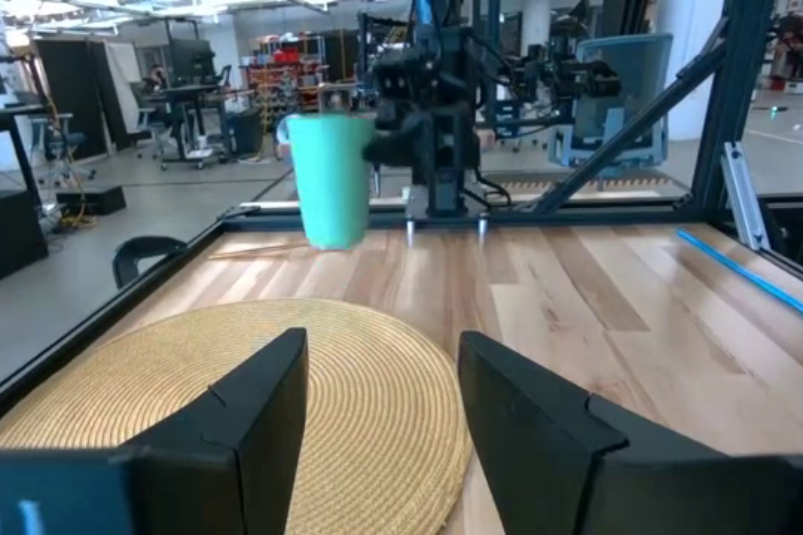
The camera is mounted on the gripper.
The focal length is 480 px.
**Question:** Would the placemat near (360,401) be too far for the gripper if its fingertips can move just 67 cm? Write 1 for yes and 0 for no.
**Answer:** 0

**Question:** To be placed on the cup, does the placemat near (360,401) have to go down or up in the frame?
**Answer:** Up.

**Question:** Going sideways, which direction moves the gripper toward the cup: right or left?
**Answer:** Left.

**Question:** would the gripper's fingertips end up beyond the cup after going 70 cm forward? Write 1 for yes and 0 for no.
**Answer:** 1

